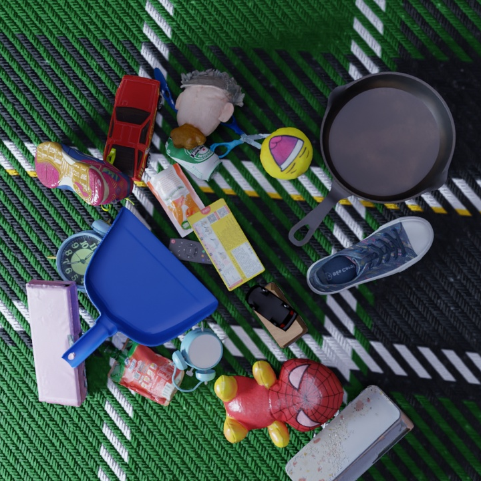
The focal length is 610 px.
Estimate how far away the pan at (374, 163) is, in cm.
107.8
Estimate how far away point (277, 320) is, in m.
1.048
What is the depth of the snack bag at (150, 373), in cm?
111.6
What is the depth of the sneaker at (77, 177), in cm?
109.1
